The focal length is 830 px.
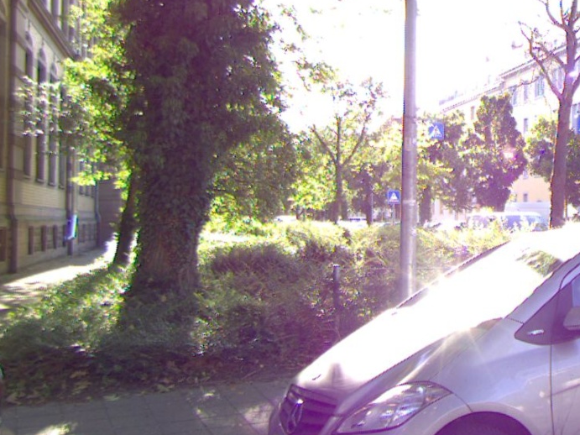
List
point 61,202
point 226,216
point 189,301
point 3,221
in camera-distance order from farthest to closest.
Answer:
1. point 61,202
2. point 226,216
3. point 3,221
4. point 189,301

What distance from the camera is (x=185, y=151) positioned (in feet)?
34.2

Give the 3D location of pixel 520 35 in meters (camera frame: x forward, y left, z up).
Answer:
(17.56, -5.03, 3.87)

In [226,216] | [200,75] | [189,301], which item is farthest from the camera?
[226,216]

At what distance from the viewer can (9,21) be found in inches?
806

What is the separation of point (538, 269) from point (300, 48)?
17.6 metres

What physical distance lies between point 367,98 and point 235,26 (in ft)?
105

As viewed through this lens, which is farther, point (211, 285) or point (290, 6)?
point (290, 6)

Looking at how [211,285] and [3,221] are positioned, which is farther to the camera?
[3,221]

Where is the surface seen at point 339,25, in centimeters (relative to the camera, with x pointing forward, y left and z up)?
(2018, -122, 444)

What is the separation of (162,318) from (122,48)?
3349mm

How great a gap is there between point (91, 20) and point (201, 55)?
10.3 m

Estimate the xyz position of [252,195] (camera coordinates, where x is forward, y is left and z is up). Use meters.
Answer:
(21.12, 0.82, 0.53)

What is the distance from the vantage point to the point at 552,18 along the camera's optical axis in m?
17.0

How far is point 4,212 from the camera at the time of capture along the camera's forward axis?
796 inches

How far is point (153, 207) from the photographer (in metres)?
10.4

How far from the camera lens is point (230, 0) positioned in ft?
34.3

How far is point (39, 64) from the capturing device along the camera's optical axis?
84.6 ft

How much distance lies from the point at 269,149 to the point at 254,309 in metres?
12.5

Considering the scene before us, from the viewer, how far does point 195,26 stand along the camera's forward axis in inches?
393

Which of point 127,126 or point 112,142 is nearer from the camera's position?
point 127,126

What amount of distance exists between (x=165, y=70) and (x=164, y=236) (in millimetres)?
1892

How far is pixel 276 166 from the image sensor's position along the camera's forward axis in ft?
59.1
